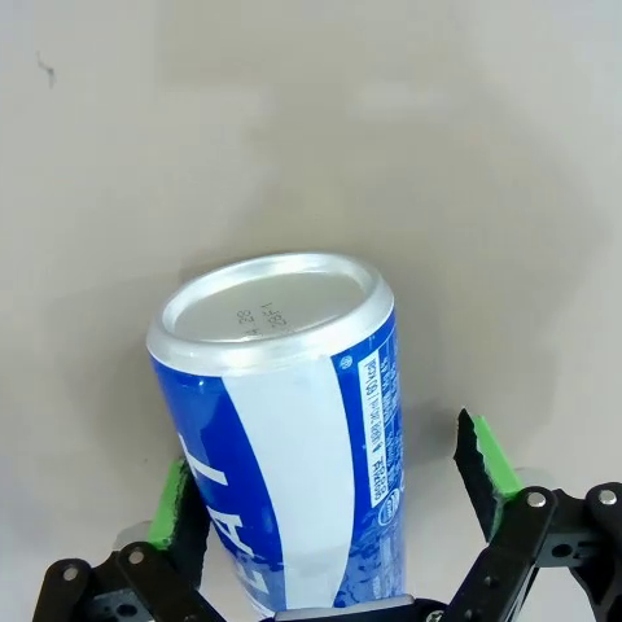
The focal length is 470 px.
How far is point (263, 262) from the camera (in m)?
0.11
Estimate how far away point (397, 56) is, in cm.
10.0
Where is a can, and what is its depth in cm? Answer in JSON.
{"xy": [272, 350], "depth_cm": 7.4}
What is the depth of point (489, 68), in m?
0.10
